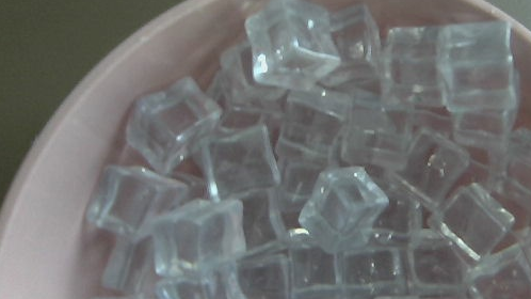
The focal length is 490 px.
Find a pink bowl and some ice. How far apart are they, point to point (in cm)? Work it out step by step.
Pink bowl: at (42, 268), depth ≈ 15.2 cm
Ice: at (167, 119), depth ≈ 18.1 cm
Offset in the image plane ≈ 5.3 cm
Depth offset = 18.1 - 15.2 = 2.9 cm
Distance = sqrt(offset in the image plane^2 + depth offset^2) = sqrt(5.3^2 + 2.9^2) = 6.0 cm
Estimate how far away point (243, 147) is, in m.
0.187
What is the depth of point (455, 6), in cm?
17.7
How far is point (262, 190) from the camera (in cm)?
18.9
